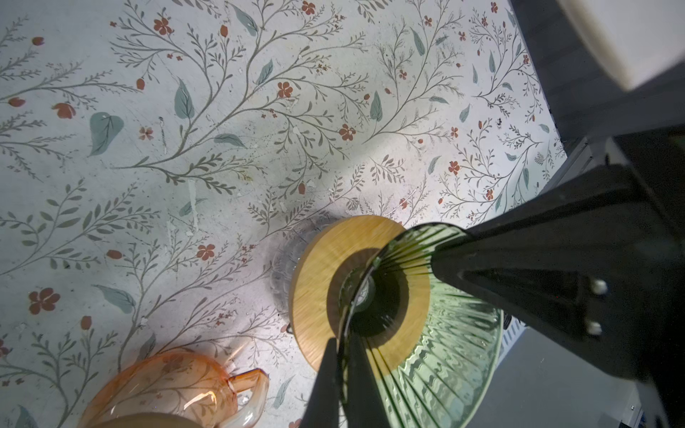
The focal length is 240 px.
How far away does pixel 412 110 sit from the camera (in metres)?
0.306

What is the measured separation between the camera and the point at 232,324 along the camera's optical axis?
0.219 meters

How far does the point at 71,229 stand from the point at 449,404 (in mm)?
275

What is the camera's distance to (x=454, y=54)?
0.337m

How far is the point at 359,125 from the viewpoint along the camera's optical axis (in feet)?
0.904

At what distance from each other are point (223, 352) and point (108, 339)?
8.4 cm

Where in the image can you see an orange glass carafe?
[163,389]

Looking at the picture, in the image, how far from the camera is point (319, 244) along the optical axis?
142mm

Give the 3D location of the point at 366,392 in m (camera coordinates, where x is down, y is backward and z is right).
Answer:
(0.046, -0.067, 0.007)

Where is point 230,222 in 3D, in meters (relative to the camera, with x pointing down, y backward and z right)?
(0.007, -0.220, -0.103)

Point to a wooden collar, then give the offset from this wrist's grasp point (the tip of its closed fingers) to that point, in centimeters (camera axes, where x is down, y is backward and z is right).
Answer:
(318, 266), offset (-2.2, -4.6, -1.3)

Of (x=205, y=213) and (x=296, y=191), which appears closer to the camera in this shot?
(x=205, y=213)

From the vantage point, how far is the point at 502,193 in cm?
37.1

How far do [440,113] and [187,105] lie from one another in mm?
293

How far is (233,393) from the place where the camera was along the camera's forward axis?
7.77 inches

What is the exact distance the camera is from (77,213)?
179mm

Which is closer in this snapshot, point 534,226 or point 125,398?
point 534,226

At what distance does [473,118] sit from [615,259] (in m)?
0.325

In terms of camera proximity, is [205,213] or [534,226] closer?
[534,226]
